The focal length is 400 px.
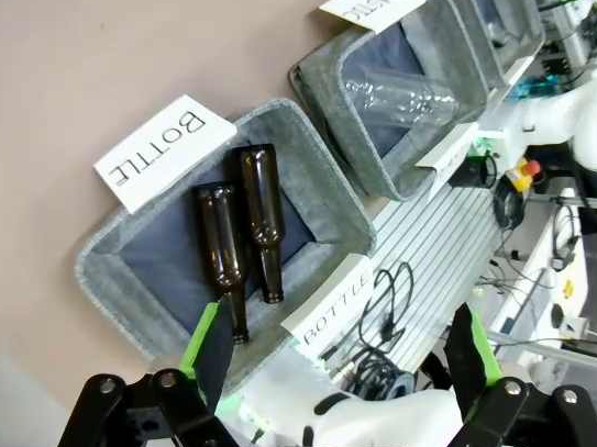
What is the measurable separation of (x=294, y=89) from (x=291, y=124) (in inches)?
3.98

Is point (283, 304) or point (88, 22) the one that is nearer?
point (88, 22)

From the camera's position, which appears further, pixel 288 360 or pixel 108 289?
pixel 288 360

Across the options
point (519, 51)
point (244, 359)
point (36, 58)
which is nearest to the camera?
point (36, 58)

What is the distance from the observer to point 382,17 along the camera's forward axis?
42.7 cm

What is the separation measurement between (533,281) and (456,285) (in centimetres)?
25.7

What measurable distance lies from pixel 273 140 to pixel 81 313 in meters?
0.29

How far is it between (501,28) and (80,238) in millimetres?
814

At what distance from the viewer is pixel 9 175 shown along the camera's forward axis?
1.097ft

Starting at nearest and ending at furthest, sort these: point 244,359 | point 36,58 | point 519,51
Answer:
point 36,58 → point 244,359 → point 519,51

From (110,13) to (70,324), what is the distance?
343mm

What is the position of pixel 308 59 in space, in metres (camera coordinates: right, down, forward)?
(0.011, -0.203, 0.463)

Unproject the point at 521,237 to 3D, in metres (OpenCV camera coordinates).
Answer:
(0.646, 0.038, 1.026)

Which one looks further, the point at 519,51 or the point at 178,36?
the point at 519,51

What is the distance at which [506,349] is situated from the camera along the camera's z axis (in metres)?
0.87

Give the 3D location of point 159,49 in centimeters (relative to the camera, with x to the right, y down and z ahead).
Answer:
(-15.6, -19.3, 39.7)

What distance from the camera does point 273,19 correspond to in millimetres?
455

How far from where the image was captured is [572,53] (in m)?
1.20

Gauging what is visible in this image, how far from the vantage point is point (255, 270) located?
48.0cm

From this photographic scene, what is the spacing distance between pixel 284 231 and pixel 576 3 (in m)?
1.53

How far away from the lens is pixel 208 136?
358mm

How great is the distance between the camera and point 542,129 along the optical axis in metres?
0.73

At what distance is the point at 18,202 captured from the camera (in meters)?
0.34
